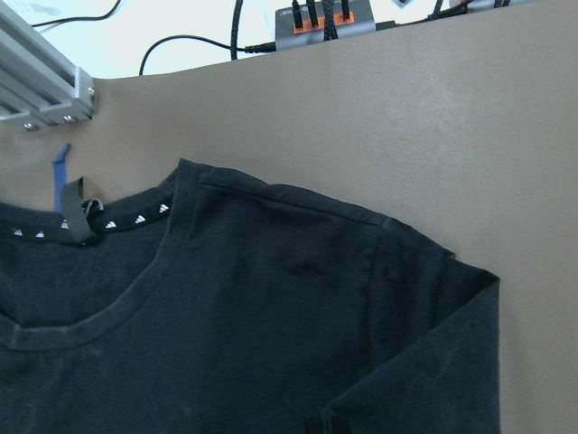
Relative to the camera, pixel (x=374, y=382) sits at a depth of 0.19 m.
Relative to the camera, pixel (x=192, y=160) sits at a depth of 0.30 m.
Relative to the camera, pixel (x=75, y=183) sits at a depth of 0.30 m.
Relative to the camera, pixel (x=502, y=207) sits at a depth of 0.26 m.
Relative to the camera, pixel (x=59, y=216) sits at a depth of 0.30 m.
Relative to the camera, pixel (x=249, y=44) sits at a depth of 0.42 m.
